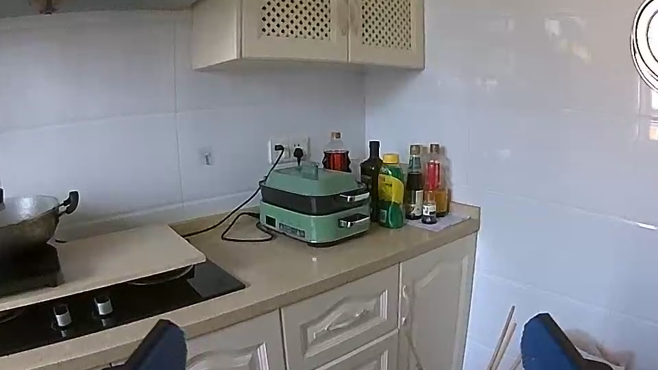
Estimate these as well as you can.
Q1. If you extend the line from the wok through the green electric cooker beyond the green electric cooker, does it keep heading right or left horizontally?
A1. right

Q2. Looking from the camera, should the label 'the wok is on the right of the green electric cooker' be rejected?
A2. yes

